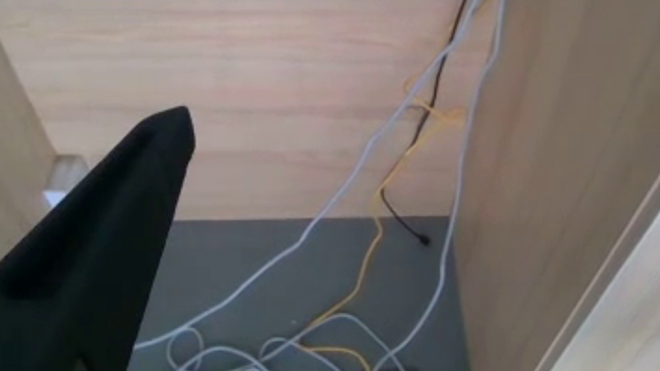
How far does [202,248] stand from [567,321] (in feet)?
2.665

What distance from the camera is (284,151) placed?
1.170 metres

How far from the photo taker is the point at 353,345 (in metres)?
1.175

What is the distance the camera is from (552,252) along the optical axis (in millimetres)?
704

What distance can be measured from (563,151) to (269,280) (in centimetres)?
73.1

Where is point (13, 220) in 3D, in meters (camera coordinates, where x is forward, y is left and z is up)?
(1.031, 0.487, -0.053)

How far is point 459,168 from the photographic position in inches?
46.42

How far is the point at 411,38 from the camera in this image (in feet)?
3.135

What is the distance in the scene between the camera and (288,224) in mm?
1321

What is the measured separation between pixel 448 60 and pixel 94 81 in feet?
1.883

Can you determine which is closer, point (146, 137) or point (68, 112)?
point (146, 137)

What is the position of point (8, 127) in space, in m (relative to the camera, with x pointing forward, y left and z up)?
(1.008, 0.489, 0.091)

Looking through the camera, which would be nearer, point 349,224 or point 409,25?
point 409,25

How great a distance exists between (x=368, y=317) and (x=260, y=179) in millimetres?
336

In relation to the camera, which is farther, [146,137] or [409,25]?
[409,25]

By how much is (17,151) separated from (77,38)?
20.8 cm

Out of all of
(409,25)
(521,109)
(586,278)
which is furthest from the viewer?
(409,25)

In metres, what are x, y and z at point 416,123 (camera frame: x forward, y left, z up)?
(1.100, -0.157, 0.110)

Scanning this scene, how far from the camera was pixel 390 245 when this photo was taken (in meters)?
1.281

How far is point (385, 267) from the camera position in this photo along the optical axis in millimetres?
1257

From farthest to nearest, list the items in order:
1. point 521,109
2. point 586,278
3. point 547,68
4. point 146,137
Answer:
1. point 521,109
2. point 547,68
3. point 586,278
4. point 146,137

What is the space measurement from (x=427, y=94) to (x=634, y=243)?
0.579 metres

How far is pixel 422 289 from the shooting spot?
4.030 feet
